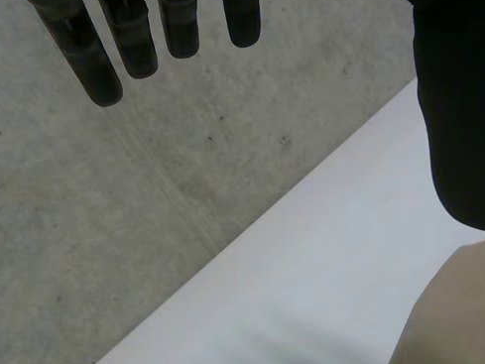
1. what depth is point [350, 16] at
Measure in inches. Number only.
30.3
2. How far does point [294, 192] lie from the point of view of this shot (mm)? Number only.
655
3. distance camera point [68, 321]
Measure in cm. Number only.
52.4
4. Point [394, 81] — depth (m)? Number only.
0.809
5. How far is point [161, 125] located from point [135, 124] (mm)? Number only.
38
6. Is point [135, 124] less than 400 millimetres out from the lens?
no
